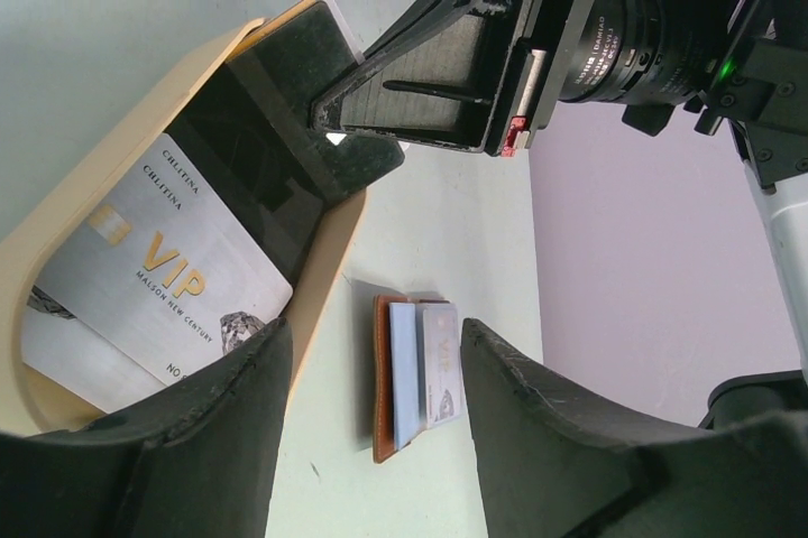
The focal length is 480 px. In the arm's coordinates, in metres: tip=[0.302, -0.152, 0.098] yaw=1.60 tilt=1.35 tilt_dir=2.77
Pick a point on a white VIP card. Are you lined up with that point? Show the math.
White VIP card: at (439, 322)
Going straight down, the gripper lands at: (222, 338)
Error right in the picture ≈ 0.229 m
Error up in the picture ≈ 0.031 m
Picture right, in the arm's axes = (cos(yaw), sin(yaw)) = (cos(1.60), sin(1.60)) = (-0.029, 1.000)
Picture up, in the arm's axes = (-sin(yaw), cos(yaw)) = (-1.000, -0.029)
Move = error right × picture right + error up × picture up = 0.229 × (-0.029, 1.000) + 0.031 × (-1.000, -0.029) = (-0.038, 0.228) m
New position = tip + move = (0.302, -0.152) + (-0.038, 0.228) = (0.264, 0.076) m
Distance to move = √((-0.038)² + 0.228²) = 0.231 m
Lined up (within 0.02 m)? 0.231 ≥ 0.02, so no
